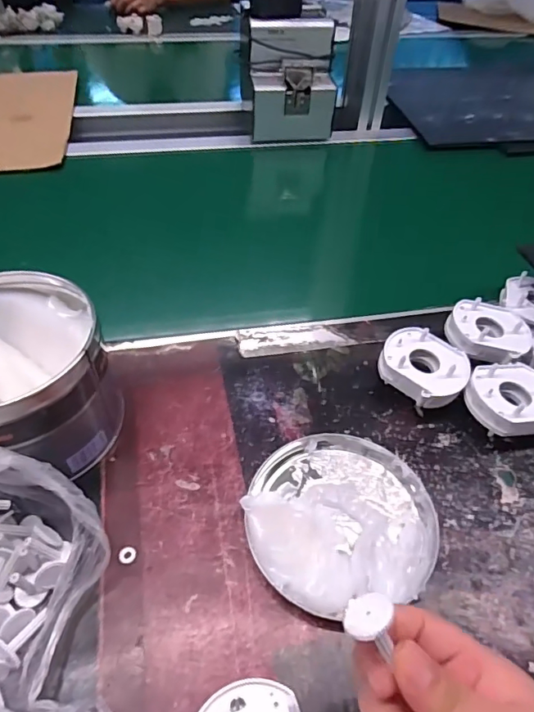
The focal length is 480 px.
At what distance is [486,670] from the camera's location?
196 millimetres

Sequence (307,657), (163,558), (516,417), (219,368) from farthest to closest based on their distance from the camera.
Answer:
(219,368), (516,417), (163,558), (307,657)

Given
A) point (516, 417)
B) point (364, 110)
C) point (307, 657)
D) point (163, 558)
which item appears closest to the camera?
point (307, 657)

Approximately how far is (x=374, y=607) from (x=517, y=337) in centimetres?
32.1

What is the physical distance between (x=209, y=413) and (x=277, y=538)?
125 millimetres

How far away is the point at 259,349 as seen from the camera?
1.478 feet

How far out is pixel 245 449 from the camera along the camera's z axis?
378 millimetres

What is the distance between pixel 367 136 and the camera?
814 mm

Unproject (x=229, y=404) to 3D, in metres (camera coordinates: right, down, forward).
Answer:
(-0.031, 0.041, 0.405)

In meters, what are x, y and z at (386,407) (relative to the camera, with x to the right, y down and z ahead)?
(0.101, 0.043, 0.410)

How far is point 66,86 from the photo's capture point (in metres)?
0.850

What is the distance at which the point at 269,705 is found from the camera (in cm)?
23.2

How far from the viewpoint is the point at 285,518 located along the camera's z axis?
314 mm

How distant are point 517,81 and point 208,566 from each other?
1.095 m

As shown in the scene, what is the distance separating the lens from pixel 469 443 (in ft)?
1.276

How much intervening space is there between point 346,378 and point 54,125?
64.9cm

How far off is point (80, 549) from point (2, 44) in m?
1.231

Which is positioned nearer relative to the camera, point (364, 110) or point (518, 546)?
point (518, 546)

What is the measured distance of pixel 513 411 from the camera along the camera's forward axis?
368 millimetres

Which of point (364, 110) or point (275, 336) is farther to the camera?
point (364, 110)

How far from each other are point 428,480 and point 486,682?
7.08 inches

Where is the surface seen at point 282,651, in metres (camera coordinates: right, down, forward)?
(0.009, 0.177, 0.286)
